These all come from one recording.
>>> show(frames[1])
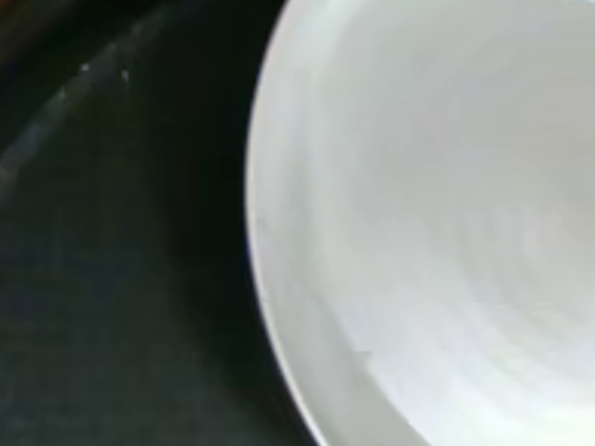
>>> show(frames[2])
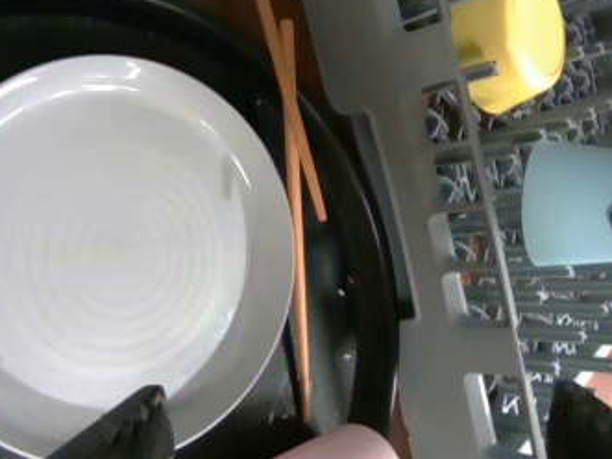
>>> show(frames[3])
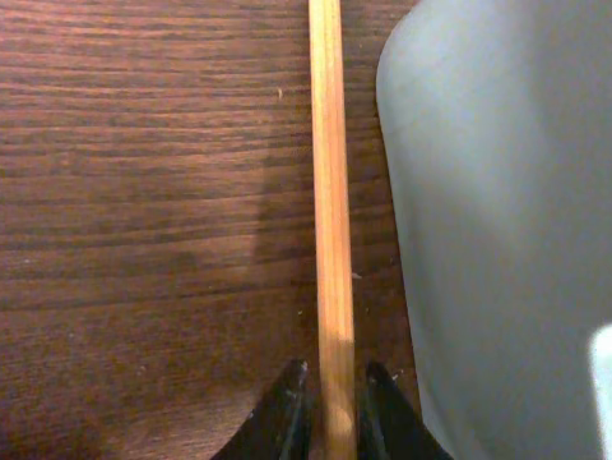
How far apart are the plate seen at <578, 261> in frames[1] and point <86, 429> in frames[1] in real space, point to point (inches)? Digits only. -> 4.8
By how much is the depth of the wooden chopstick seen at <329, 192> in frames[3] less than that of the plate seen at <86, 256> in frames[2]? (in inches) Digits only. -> 7.7
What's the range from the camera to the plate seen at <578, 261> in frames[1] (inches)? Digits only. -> 9.5
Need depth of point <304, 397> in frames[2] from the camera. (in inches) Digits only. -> 14.7
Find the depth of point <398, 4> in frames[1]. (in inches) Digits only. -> 9.2
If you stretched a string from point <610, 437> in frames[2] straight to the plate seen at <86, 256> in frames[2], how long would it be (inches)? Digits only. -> 10.3
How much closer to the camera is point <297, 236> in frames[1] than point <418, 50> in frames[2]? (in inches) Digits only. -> 5.4
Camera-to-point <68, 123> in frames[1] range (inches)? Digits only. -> 8.5
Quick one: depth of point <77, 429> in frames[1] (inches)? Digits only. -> 8.1
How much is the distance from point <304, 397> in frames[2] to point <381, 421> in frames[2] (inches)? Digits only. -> 2.5
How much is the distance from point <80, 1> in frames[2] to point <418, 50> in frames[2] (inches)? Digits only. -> 7.4
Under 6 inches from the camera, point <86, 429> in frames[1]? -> Nope
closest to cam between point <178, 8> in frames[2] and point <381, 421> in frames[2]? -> point <178, 8> in frames[2]
